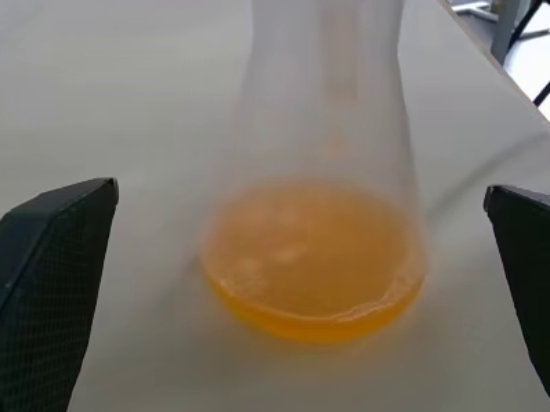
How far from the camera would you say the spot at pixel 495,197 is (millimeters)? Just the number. 102
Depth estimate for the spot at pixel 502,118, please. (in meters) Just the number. 0.323
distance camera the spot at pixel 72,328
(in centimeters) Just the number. 7.8
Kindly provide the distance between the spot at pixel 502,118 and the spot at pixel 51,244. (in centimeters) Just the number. 30.6
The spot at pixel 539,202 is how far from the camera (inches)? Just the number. 3.4
